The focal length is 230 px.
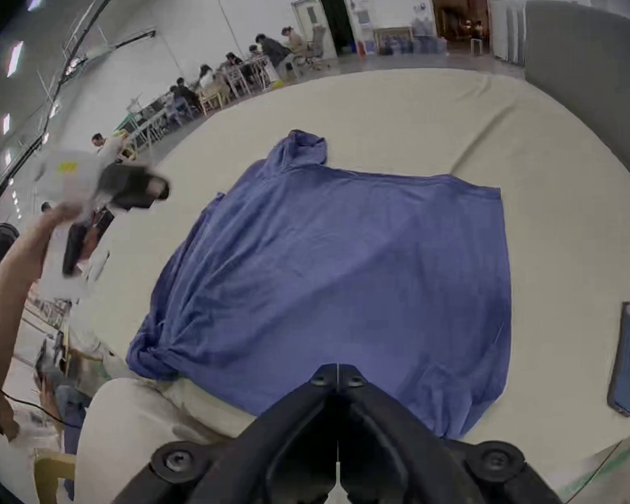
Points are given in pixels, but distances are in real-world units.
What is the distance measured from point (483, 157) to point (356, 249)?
0.330 m

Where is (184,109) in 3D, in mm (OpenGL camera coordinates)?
(-3385, 3635, -4579)

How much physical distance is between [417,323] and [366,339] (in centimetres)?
5.8

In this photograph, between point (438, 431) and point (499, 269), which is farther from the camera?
point (499, 269)

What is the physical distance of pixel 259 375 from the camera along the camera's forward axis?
0.795 feet

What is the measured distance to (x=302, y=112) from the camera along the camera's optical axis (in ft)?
2.401

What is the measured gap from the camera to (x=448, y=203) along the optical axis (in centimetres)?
29.8

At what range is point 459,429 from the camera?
0.141 m

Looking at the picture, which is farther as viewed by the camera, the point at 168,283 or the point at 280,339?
the point at 168,283

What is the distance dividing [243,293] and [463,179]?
0.396 meters

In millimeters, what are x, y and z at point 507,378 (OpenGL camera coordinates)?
(190, -125, -150)

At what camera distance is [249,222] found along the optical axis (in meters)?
0.387

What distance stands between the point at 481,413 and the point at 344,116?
734 mm

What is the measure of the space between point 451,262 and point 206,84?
5.891 metres

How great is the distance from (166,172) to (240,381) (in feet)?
3.412

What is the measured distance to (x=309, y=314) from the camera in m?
0.266

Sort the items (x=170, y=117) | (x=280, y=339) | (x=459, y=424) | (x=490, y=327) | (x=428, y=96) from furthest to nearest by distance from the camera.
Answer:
(x=170, y=117), (x=428, y=96), (x=280, y=339), (x=490, y=327), (x=459, y=424)

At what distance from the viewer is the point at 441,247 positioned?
264mm

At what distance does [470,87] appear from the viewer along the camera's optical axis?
0.592 m

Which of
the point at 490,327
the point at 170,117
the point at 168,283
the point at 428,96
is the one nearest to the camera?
the point at 490,327

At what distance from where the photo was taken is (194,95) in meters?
4.349

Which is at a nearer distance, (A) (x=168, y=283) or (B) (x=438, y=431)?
(B) (x=438, y=431)

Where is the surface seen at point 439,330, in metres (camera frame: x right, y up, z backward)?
(0.130, -0.082, -0.208)
